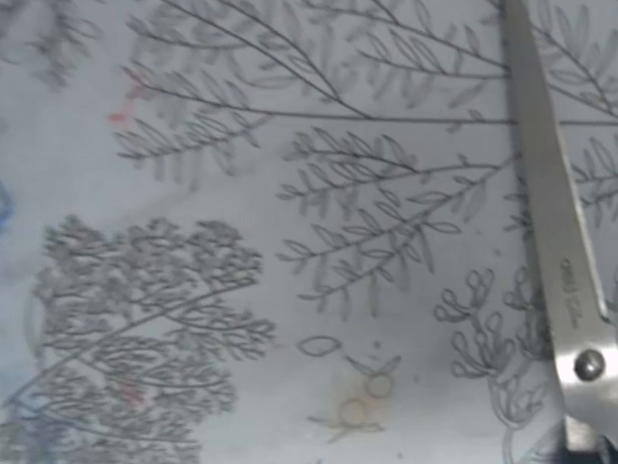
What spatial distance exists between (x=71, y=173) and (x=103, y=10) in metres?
0.03

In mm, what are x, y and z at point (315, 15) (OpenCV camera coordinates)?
(2, -42, 109)

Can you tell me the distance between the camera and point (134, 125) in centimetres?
12.2

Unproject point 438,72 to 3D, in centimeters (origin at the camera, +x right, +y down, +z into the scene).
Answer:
(2.8, -3.2, 10.6)

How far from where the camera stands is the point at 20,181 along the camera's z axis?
12.9cm

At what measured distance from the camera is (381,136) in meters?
0.11

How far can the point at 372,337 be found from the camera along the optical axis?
0.12 m

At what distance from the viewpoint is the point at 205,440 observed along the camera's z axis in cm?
13.3

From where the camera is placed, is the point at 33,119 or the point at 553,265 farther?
the point at 33,119

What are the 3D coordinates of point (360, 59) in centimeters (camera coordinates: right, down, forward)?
(1.2, -3.4, 10.9)

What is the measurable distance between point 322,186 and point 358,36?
0.102 ft

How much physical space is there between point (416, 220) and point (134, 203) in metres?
0.06

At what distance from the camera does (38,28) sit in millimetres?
122

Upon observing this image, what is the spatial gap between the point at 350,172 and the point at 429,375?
0.158 feet

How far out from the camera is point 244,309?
0.12m

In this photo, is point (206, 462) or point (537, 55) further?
point (206, 462)

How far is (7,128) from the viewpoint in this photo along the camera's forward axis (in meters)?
0.13

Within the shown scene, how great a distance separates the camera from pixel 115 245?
0.419ft

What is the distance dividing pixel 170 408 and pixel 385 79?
0.285 ft

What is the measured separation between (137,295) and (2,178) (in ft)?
0.12
